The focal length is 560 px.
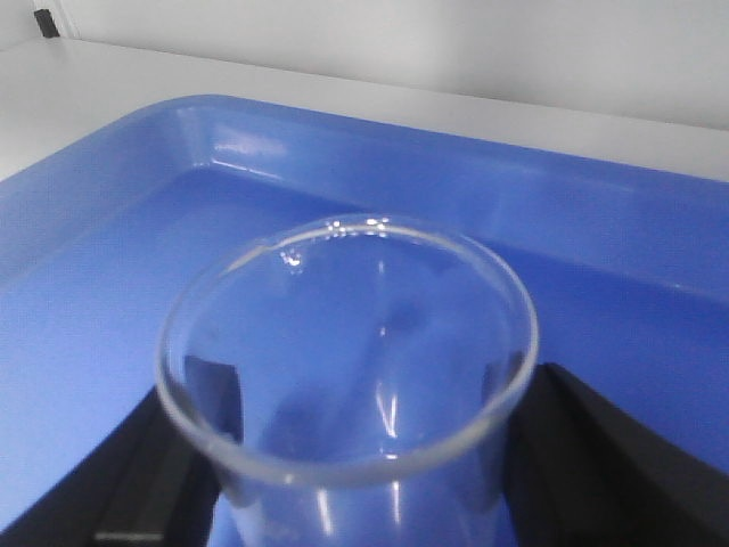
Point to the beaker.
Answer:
[347,377]

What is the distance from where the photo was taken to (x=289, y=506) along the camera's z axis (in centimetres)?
8.3

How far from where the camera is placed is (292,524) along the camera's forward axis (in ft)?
0.28

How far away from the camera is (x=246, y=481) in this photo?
0.09 metres

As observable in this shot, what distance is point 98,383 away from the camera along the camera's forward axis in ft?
0.62

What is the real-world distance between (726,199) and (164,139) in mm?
237

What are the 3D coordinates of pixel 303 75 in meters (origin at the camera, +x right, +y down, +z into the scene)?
(-0.040, -0.122, 0.385)

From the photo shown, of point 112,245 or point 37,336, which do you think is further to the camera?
point 112,245

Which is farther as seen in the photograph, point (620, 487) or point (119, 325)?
point (119, 325)

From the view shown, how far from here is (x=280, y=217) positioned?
0.25m

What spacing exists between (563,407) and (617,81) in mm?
258

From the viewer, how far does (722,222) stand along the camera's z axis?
0.19m

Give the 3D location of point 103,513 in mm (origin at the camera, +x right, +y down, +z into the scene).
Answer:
(-31, 31, 67)

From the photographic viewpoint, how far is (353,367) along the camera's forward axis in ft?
0.48

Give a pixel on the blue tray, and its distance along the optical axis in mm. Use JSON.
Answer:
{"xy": [115, 228], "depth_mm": 255}

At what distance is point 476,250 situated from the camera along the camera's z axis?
0.18m

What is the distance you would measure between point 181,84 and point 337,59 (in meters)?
0.11

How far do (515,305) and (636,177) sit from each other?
10.7 cm

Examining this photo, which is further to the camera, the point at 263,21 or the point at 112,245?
the point at 263,21
